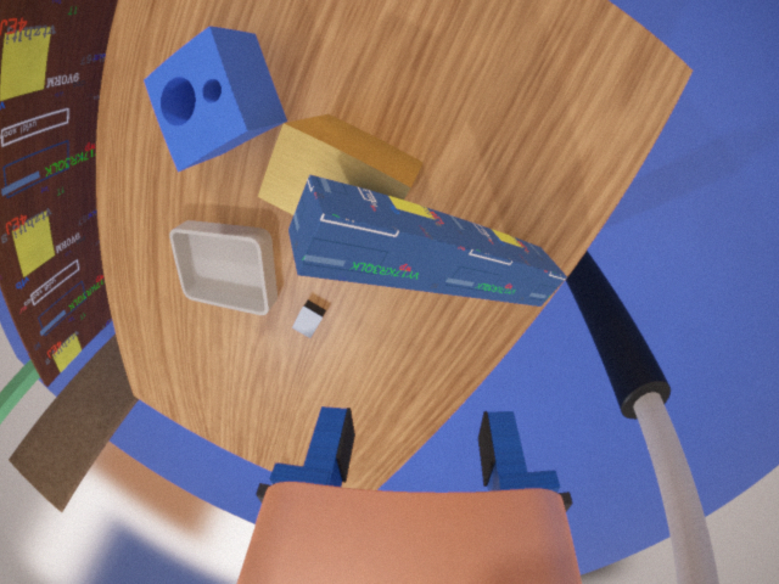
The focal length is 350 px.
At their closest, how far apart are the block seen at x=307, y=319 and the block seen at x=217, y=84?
Approximately 0.207 metres.

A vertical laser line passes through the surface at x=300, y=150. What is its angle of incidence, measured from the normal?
Approximately 0 deg.

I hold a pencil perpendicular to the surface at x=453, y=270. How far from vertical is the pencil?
Approximately 33 deg.

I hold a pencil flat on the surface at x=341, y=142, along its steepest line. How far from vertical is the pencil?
Approximately 0 deg.

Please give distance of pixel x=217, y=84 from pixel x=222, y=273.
Approximately 0.255 metres.

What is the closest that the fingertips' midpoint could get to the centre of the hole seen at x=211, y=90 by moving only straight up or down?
Approximately 0.245 metres.

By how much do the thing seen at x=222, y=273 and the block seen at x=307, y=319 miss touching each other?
Approximately 0.036 metres.

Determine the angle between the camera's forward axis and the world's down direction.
Approximately 34 deg.

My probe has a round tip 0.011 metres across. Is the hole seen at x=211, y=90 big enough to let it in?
Yes.

